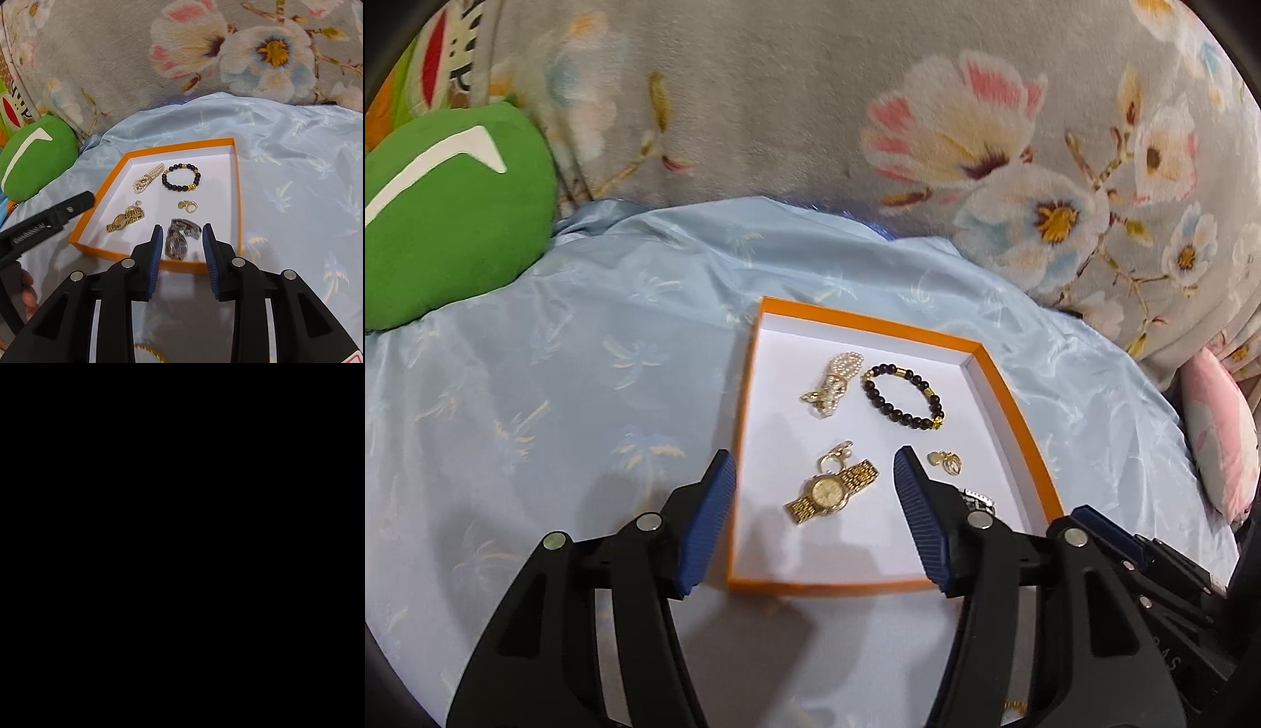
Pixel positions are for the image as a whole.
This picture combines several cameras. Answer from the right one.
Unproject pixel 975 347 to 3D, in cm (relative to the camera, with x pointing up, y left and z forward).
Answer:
(1.6, -15.2, 30.0)

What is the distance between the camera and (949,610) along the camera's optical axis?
0.140m

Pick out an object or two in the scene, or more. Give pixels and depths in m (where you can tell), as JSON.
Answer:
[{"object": "floral grey blanket", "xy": [813, 112], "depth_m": 0.276}, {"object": "gold watch", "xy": [832, 490], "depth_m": 0.178}, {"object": "pink pillow", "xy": [1220, 438]}, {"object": "orange-rimmed white tray", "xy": [1009, 406], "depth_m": 0.247}, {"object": "silver watch", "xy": [977, 500], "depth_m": 0.200}, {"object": "black bead bracelet", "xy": [903, 395]}]

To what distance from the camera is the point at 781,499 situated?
17.5 centimetres

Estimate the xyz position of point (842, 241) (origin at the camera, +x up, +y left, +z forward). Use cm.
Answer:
(11.6, -2.7, 30.9)

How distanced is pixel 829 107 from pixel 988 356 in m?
0.285

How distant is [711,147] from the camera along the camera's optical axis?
0.303 m

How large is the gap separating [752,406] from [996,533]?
0.567 feet

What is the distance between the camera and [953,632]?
0.130 m

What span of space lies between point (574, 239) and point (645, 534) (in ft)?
1.261

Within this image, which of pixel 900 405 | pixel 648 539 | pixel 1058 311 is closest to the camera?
pixel 648 539

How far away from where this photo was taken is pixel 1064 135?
0.783 ft

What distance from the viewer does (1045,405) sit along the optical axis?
0.302 metres

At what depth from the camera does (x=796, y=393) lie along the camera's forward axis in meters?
0.237

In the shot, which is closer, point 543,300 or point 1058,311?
point 543,300

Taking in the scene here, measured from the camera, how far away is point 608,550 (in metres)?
0.066

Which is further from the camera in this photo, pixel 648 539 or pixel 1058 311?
pixel 1058 311

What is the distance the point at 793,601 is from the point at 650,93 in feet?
1.439
